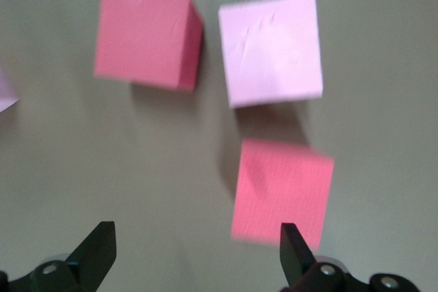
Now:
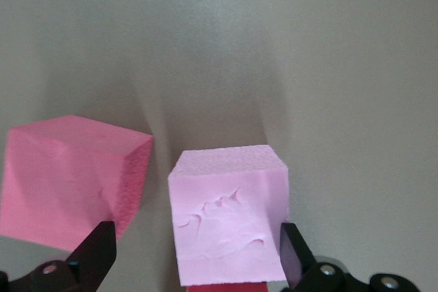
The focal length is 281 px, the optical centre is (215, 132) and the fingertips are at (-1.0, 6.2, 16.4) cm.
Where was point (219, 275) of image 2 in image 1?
[262, 91]
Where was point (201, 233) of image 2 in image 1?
[246, 54]
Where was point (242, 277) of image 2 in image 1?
[281, 91]
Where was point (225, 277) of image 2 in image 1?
[267, 92]
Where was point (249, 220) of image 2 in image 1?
[284, 40]
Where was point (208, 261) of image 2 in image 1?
[253, 79]
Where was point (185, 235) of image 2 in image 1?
[233, 57]
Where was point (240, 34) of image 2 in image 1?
out of view
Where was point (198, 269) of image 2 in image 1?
[245, 87]
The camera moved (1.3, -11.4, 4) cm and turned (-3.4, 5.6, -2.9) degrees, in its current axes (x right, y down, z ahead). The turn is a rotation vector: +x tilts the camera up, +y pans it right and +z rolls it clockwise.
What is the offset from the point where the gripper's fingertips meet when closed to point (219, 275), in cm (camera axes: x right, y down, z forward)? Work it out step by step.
In image 1: (262, 91)
Lens distortion: small
Corrected for the turn = (262, 91) rotated by (3.4, -5.6, 2.9) degrees = (237, 76)
Shift in y = 76 - 275 = -199 px
Pixels from centre = 76 - 132 = -56 px
Depth = (focal length * move down - pixels from centre * move ahead) / shift = (281 * (-11.4) - (-56) * 4) / (-199) = (-3203.4 - (-224)) / (-199) = -2979.4 / (-199) = 15.0 cm
Right of the camera = (x - centre x) * depth / focal length = (219 - 215) * 15.0 / 281 = 0.2 cm
Down from the camera = (y - centre y) * depth / focal length = (275 - 132) * 15.0 / 281 = 7.6 cm
From the fingertips = (right, down, depth) - fingertips = (0.2, 7.6, 15.0) - (-1.0, 6.2, 16.4) = (1.2, 1.4, -1.4) cm
Between the fingers? maybe
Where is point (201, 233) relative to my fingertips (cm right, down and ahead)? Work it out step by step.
In image 1: (246, 54)
Lens distortion: small
Corrected for the turn = (246, 54) rotated by (3.4, -5.6, 2.9) degrees = (223, 37)
Shift in y = 37 - 233 = -196 px
Pixels from centre = 37 - 132 = -95 px
Depth = (focal length * move down - pixels from centre * move ahead) / shift = (281 * (-11.4) - (-95) * 4) / (-196) = (-3203.4 - (-380)) / (-196) = -2823.4 / (-196) = 14.4 cm
Right of the camera = (x - centre x) * depth / focal length = (201 - 215) * 14.4 / 281 = -0.7 cm
Down from the camera = (y - centre y) * depth / focal length = (233 - 132) * 14.4 / 281 = 5.2 cm
From the fingertips = (right, down, depth) - fingertips = (-0.7, 5.2, 14.4) - (-1.0, 6.2, 16.4) = (0.3, -1.0, -2.0) cm
Between the fingers? maybe
